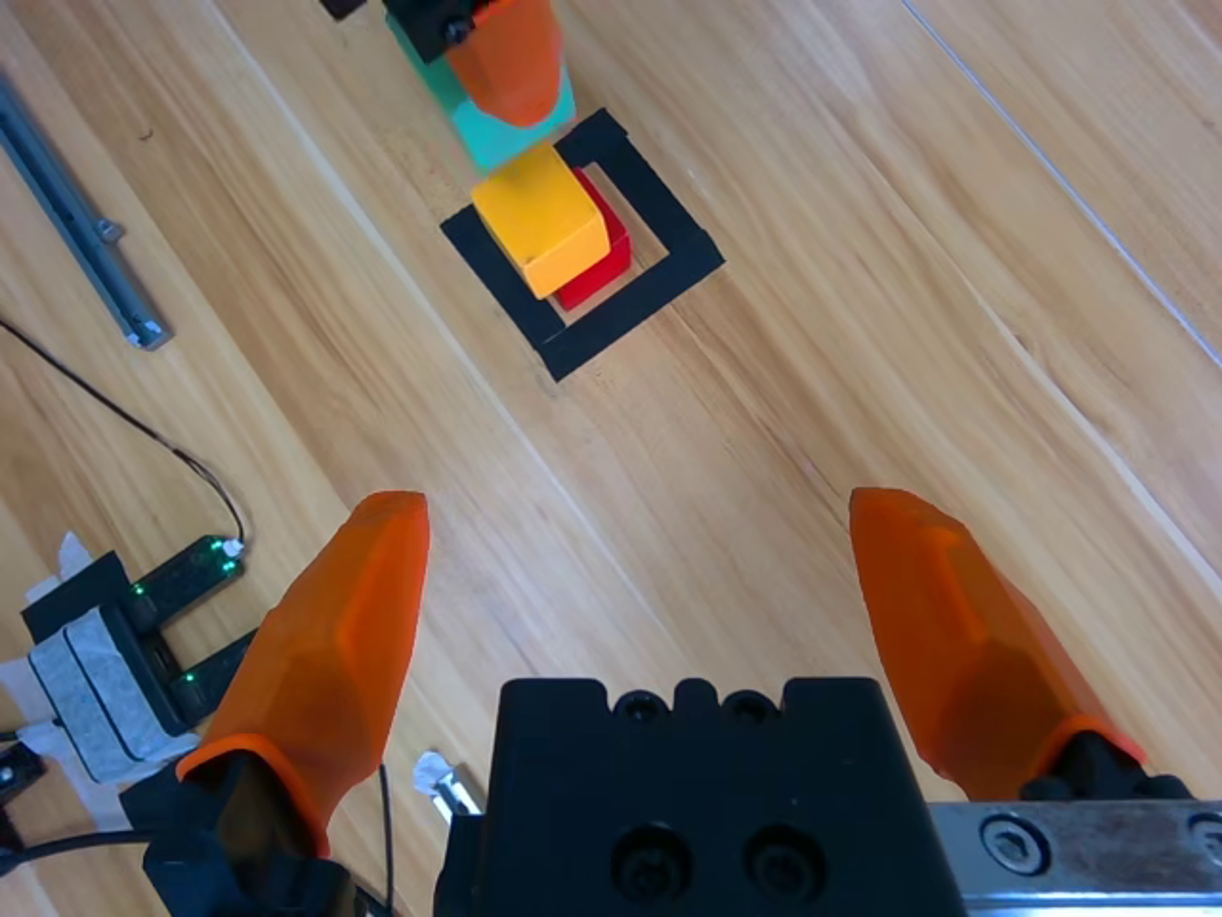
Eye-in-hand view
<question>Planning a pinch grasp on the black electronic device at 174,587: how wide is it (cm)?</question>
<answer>2.4 cm</answer>
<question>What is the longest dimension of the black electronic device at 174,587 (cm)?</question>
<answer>6.1 cm</answer>
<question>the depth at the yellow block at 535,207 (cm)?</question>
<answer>29.1 cm</answer>
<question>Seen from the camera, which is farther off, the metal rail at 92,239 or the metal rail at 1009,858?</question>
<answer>the metal rail at 92,239</answer>
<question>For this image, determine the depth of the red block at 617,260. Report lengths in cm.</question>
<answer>35.6 cm</answer>
